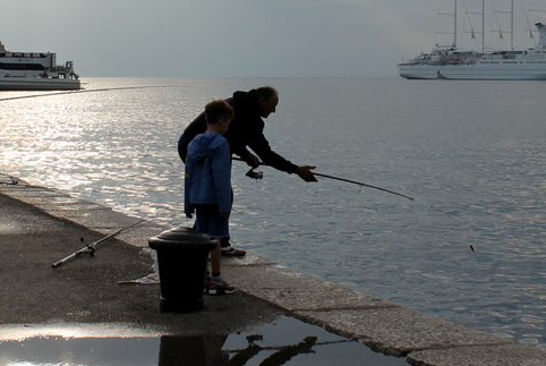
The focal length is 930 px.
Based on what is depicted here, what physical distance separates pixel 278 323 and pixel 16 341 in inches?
71.4

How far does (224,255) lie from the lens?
9.00 m

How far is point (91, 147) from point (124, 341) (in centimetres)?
3060

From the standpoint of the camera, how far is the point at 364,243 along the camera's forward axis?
1509 centimetres

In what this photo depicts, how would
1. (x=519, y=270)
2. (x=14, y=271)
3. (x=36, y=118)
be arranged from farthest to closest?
1. (x=36, y=118)
2. (x=519, y=270)
3. (x=14, y=271)

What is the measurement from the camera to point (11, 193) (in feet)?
44.4

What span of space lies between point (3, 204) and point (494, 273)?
6670 millimetres

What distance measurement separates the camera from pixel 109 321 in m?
6.48

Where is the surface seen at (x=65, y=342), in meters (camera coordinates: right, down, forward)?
(-1.33, 1.02, 5.94)

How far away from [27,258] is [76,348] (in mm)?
2973

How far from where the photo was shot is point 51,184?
22094 mm

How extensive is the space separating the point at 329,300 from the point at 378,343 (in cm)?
121

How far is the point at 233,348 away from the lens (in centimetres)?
593

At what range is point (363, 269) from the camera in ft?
42.2

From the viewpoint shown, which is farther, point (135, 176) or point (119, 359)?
point (135, 176)

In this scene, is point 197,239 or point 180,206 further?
point 180,206

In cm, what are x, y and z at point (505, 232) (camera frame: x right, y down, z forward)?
(407, 86, 1689)

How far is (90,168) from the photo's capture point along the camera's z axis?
26.8m

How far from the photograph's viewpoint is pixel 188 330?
6.32 metres

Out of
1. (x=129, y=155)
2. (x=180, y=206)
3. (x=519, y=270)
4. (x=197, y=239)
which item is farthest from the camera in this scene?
(x=129, y=155)

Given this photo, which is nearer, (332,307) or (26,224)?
(332,307)

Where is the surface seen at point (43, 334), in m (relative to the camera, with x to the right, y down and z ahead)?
(-1.51, 1.00, 6.11)

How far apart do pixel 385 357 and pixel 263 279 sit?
7.38 feet
